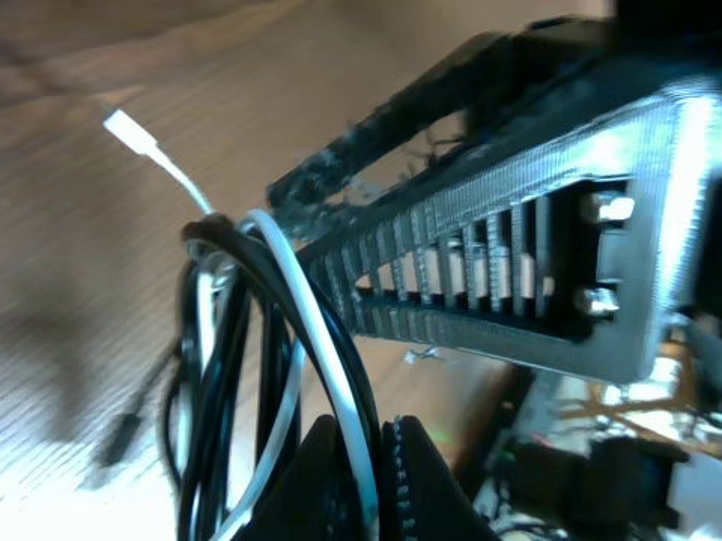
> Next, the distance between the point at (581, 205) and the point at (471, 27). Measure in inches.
My estimate is 17.4 in.
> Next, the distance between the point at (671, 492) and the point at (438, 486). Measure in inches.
My estimate is 14.0 in.
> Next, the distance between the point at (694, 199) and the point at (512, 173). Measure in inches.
My estimate is 1.3 in.
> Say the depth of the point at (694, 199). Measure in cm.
It's about 8.3 cm away.
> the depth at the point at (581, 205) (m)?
The point at (581, 205) sits about 0.093 m away.
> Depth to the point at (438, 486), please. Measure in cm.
Looks like 6.6 cm.
